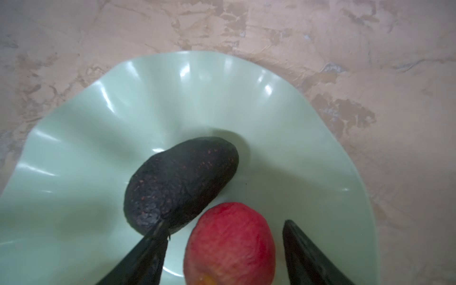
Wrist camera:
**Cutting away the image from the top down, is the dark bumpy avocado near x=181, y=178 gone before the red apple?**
yes

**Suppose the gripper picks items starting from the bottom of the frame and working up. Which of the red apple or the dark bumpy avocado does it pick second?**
the dark bumpy avocado

